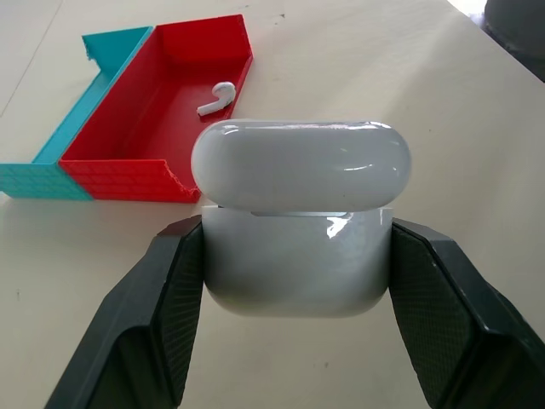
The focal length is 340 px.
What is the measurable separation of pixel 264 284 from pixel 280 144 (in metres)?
0.04

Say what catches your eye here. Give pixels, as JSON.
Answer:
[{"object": "red tray", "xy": [115, 163]}]

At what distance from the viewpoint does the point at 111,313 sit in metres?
0.06

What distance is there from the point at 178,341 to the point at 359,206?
4.9 centimetres

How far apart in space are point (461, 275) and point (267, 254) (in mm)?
43

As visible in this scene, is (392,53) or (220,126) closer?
(220,126)

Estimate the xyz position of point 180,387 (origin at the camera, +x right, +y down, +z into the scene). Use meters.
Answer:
(-0.019, 0.038, 0.070)

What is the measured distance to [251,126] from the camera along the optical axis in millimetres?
82

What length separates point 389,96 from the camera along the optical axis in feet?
0.81

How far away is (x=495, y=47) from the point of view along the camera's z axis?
0.858 feet

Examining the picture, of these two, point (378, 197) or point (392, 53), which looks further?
point (392, 53)

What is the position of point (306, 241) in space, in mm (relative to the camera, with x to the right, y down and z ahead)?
(8, 9, 83)

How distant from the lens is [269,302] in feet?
0.28

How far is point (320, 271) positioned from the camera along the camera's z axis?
0.274ft

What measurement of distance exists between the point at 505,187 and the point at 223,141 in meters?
0.17

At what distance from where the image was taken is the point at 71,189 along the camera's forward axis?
226 millimetres

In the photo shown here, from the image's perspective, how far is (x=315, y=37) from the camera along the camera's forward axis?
0.31 m

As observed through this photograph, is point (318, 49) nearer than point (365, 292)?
No
